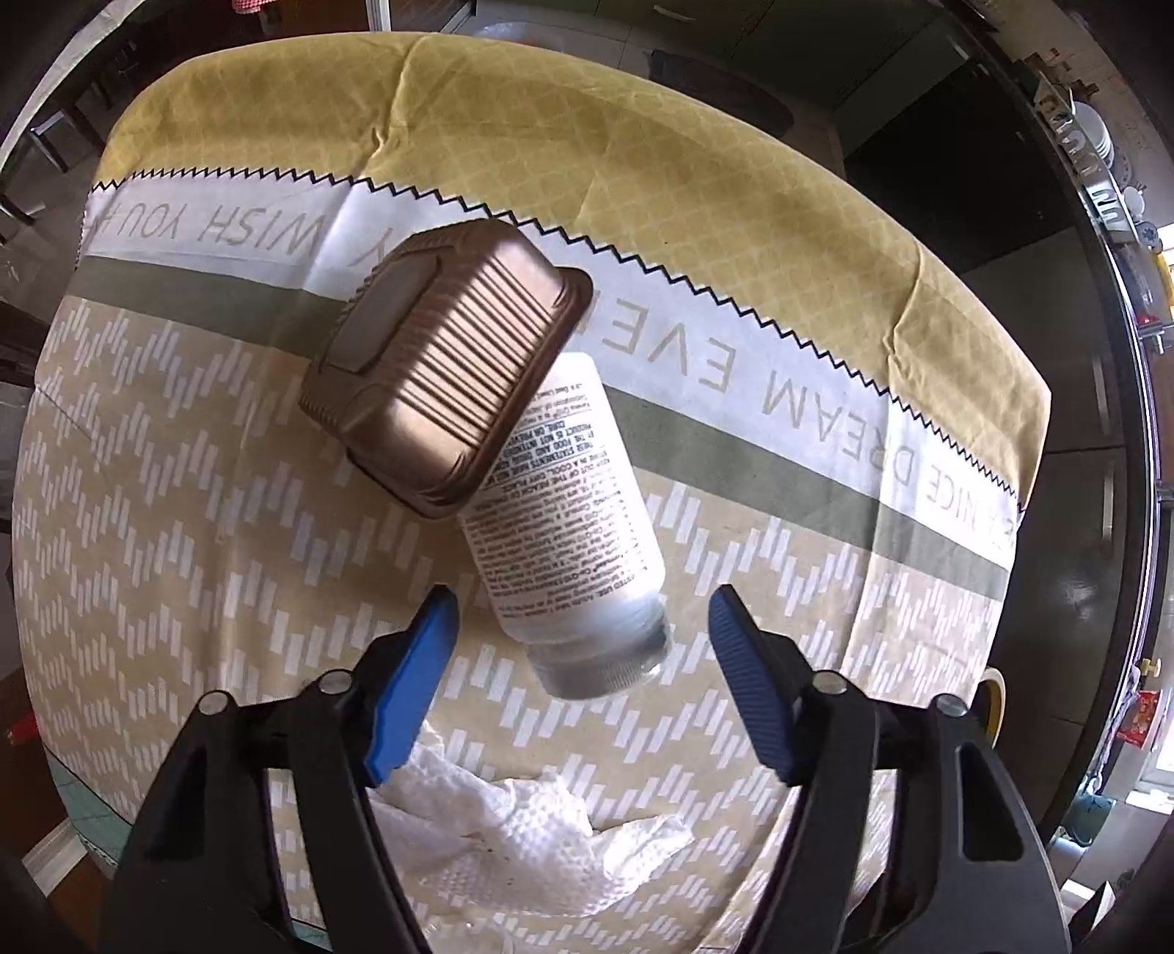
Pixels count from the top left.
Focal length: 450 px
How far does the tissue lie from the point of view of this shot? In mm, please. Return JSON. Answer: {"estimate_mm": 111}
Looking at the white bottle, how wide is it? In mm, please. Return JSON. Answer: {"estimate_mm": 42}
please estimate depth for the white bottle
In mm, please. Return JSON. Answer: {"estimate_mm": 98}
